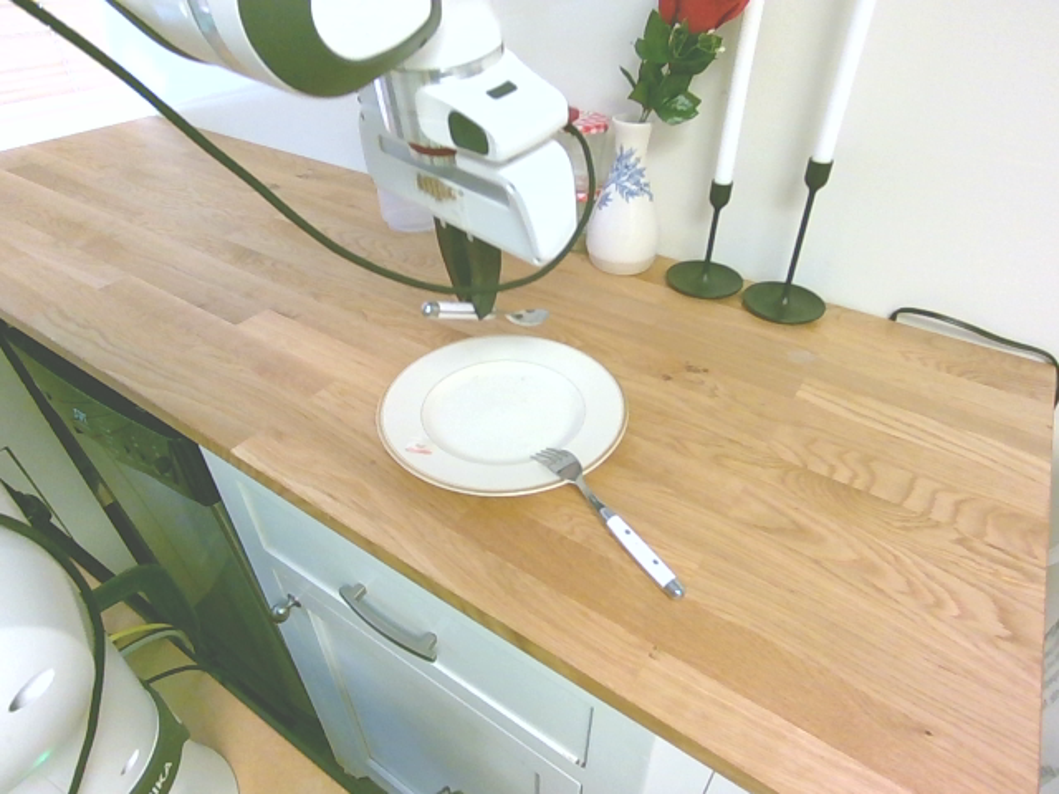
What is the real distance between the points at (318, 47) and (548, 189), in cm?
15.9
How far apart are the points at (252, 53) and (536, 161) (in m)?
0.17
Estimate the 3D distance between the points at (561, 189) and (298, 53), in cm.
17.7
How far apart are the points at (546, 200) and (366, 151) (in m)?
0.19
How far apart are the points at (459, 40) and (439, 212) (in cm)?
13.5
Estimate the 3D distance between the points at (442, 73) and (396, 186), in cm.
14.2
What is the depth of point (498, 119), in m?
0.39
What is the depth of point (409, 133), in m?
0.42
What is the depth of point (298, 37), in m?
0.30
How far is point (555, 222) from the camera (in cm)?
43.1
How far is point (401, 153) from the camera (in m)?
0.49
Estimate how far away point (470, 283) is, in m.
0.54
